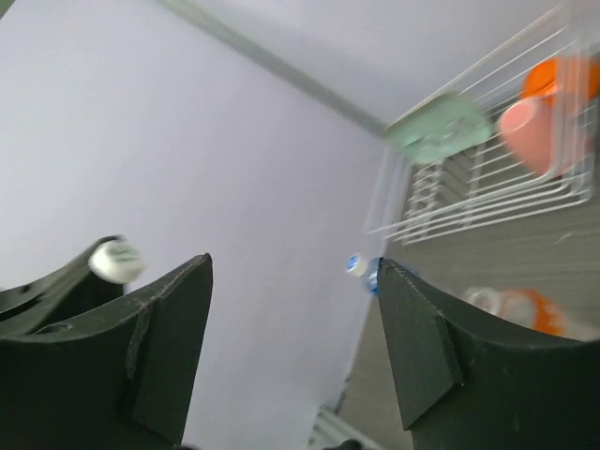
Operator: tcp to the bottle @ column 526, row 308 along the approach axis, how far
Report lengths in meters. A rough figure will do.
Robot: 0.09 meters along the approach axis.
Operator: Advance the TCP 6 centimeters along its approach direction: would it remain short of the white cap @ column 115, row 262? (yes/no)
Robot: No
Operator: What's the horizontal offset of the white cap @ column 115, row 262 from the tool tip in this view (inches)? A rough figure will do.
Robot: 4 inches to the left, roughly.
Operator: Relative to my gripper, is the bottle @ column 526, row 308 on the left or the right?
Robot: Confirmed: right.
